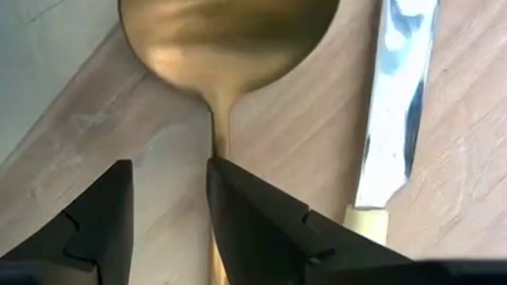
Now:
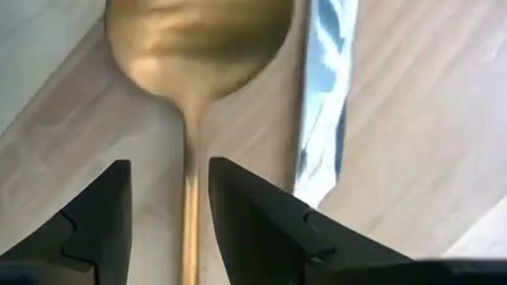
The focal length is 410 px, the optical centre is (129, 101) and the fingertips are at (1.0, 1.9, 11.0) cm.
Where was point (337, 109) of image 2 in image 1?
[408, 93]
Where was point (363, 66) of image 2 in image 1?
[445, 47]
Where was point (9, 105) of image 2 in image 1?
[42, 93]
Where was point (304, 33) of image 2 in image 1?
[377, 11]
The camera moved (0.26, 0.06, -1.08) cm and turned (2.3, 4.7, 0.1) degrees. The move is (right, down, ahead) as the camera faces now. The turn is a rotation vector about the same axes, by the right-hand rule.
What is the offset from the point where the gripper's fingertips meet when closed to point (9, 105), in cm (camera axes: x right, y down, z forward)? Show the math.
Same point in image 1: (42, 93)
Lens distortion: small
Without the rotation = (42, 93) rotated by (-2.3, -4.7, -0.1) degrees = (6, 110)
Parallax in y = 110 - 105 = 5 px, too small to triangulate
Depth ≈ 11.6 cm
Right of the camera = (x - centre x) × depth / focal length = (9 - 129) × 11.6 / 410 = -3.4 cm
Down from the camera = (y - centre y) × depth / focal length = (105 - 101) × 11.6 / 410 = 0.1 cm
From the fingertips = (right, down, depth) - fingertips = (-3.4, 0.1, 11.6) - (1.0, 1.9, 11.0) = (-4.4, -1.8, 0.6) cm
Between the fingers? maybe
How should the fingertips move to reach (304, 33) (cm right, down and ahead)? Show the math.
Same point in image 1: (377, 11)
Lens distortion: small
Without the rotation = (377, 11) rotated by (-2.3, -4.7, -0.1) degrees = (331, 31)
Parallax in x = 331 - 304 = 27 px
Pixels from centre = 331 - 129 = 202 px
Depth = (focal length × move right - pixels from centre × move ahead) / parallax = (410 × 0.26 - 202 × (-1.08)) / 27 = (106.6 - (-218.16)) / 27 = 324.76 / 27 = 12.0 cm
Right of the camera = (x - centre x) × depth / focal length = (304 - 129) × 12.0 / 410 = 5.1 cm
Down from the camera = (y - centre y) × depth / focal length = (33 - 101) × 12.0 / 410 = -2.0 cm
From the fingertips = (right, down, depth) - fingertips = (5.1, -2.0, 12.0) - (1.0, 1.9, 11.0) = (4.1, -3.9, 1.0) cm
Between the fingers? no
